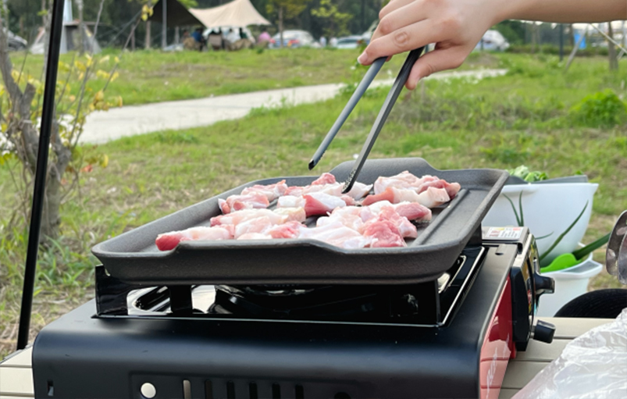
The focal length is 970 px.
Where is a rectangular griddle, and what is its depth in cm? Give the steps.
Pixel: (301, 251)
Edges: (105, 267), (482, 217)
Apparent span = √((482 - 105)² + (267 - 217)²) = 380 px
Physical span ≈ 26.9 cm
Distance = focal length × physical span / apparent span = 970 × 26.9 / 380 = 68.7 cm
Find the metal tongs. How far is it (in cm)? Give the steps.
Pixel: (378, 120)
Edges: (342, 192), (422, 47)
Apparent span = √((422 - 342)² + (192 - 47)²) = 166 px
Physical span ≈ 13.0 cm
Distance = focal length × physical span / apparent span = 970 × 13.0 / 166 = 76.0 cm
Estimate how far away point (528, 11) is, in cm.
81.1
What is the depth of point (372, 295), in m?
0.727
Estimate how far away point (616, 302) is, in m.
0.936
